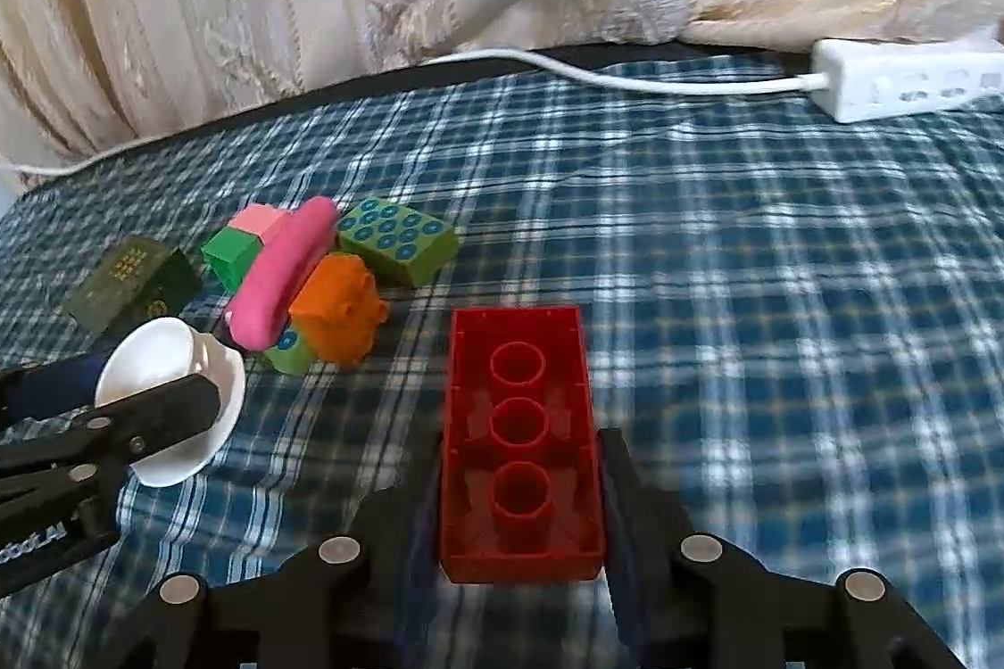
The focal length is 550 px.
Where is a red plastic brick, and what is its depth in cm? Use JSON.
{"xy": [519, 517], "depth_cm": 9.5}
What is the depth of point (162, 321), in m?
0.169
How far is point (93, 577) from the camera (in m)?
0.154
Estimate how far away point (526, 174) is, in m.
0.284
